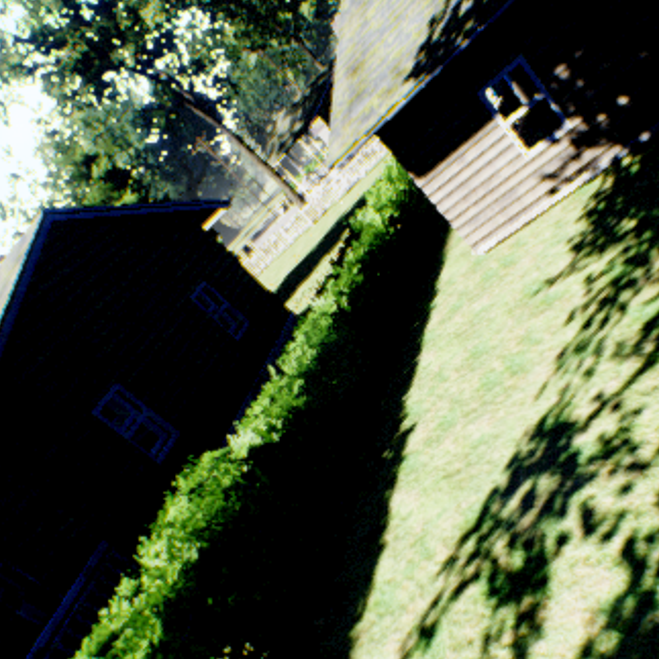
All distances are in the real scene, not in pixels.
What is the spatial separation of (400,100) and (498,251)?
3749 millimetres

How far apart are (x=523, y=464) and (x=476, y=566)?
4.65 feet

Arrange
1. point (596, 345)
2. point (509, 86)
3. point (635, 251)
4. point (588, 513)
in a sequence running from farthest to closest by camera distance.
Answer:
point (509, 86) → point (635, 251) → point (596, 345) → point (588, 513)

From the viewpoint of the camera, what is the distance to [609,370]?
7522mm

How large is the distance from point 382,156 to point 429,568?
3808 cm

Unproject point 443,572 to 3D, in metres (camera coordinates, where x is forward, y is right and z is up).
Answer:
(7.06, 1.32, -2.79)

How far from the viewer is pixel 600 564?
5.39 meters

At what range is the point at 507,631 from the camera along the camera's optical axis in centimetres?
565

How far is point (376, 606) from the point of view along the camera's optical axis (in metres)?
7.56

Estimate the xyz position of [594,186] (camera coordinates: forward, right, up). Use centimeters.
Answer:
(1233, 512, 268)

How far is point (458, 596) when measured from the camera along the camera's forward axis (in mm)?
6552

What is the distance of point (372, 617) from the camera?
24.5 feet

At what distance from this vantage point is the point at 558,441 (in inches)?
285

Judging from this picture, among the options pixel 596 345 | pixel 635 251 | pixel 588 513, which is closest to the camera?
pixel 588 513

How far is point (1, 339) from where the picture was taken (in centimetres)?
1185

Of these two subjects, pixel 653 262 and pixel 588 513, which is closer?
pixel 588 513

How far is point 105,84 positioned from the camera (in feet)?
152

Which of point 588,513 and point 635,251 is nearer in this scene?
point 588,513

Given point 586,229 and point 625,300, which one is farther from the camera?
point 586,229

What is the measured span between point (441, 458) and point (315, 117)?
46.0 meters

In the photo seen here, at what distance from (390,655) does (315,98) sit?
169 feet

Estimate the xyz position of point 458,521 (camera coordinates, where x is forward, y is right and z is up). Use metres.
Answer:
(7.59, 1.59, -2.35)

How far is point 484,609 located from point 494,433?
282 centimetres
